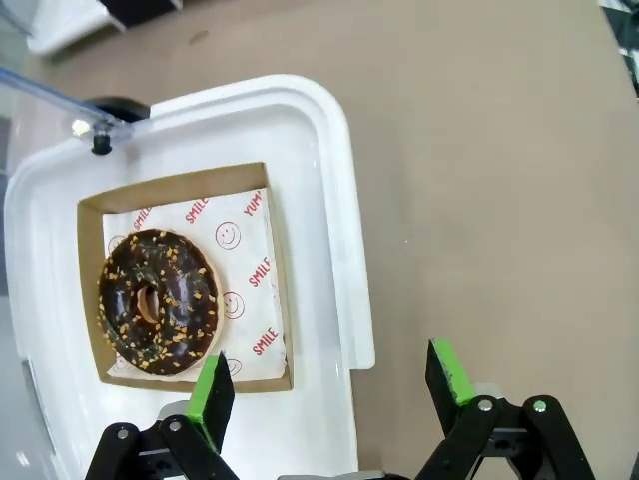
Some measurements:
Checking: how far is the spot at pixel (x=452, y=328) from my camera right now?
Depth: 8.6 in.
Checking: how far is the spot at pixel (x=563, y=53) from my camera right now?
Depth: 8.2 in.
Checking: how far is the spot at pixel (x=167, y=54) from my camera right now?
Depth: 9.6 in.
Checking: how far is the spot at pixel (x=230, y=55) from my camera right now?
Depth: 9.4 in.
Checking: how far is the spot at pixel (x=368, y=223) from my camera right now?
Depth: 8.9 in.
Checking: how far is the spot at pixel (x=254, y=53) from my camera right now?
Depth: 9.3 in.
